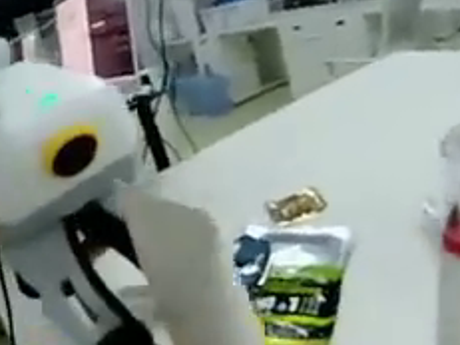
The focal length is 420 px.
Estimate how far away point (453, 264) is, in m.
0.16
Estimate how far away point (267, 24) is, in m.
3.17
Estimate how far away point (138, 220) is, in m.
0.14
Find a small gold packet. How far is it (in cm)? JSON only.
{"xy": [301, 204], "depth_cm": 48.2}
